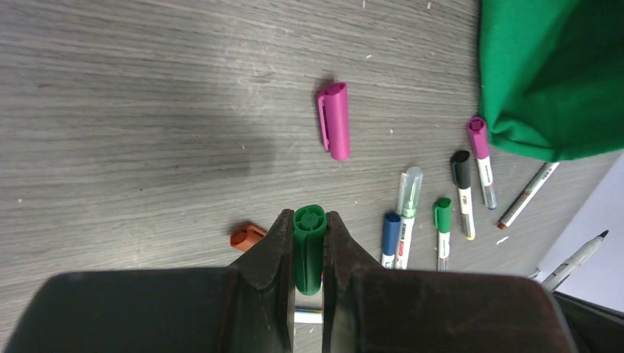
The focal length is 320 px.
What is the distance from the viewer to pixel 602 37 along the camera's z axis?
0.738ft

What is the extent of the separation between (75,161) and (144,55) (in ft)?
0.153

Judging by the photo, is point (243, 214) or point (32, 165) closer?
point (32, 165)

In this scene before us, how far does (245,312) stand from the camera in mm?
46

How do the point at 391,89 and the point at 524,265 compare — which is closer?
the point at 391,89

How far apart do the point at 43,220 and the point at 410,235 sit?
253mm

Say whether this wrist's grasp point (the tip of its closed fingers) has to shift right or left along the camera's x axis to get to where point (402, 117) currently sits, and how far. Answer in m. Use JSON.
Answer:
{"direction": "right", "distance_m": 0.058}

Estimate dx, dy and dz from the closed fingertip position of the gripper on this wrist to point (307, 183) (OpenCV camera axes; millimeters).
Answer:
(0, -15, 33)

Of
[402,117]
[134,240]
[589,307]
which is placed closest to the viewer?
[134,240]

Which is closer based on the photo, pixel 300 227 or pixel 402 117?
pixel 300 227

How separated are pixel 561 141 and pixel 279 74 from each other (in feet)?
0.725

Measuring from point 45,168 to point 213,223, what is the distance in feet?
0.237

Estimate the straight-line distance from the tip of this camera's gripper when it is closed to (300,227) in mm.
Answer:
35

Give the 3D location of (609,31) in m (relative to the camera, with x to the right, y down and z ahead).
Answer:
(0.211, -0.104, 0.224)

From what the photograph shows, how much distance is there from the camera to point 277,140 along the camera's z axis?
157 mm

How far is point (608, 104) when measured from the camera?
0.202 meters

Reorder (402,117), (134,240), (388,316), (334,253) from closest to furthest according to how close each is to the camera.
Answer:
(388,316)
(334,253)
(134,240)
(402,117)

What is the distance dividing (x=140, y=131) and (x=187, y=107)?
2.0 cm

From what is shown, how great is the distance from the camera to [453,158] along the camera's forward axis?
0.815ft

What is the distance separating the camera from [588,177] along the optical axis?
19.66 inches

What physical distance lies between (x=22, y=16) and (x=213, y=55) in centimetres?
5.5

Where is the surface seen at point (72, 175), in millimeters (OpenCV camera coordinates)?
(-89, -1, 117)

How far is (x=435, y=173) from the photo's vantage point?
250mm

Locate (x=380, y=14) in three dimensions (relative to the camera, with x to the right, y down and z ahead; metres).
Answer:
(0.033, -0.078, 0.150)

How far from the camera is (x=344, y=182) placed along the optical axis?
0.199m

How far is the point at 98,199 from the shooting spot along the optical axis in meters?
0.127

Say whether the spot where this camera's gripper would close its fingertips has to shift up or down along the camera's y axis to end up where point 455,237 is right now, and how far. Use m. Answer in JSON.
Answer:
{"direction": "down", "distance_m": 0.045}
